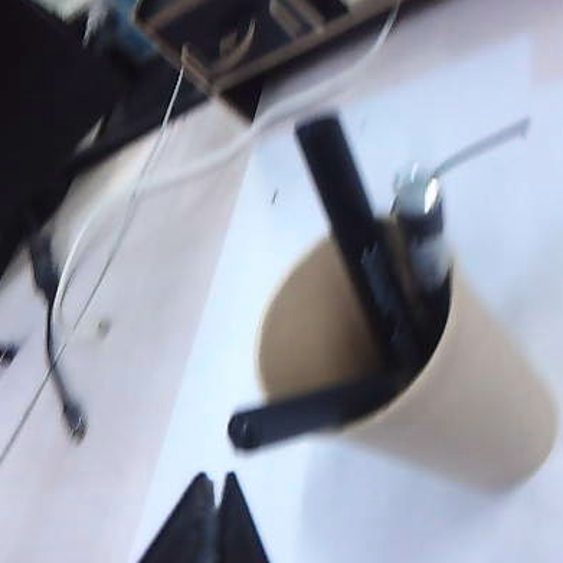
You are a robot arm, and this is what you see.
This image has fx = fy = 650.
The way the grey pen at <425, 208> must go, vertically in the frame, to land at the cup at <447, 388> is down.
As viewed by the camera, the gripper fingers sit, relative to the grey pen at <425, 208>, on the left.
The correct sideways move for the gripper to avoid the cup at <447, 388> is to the left.
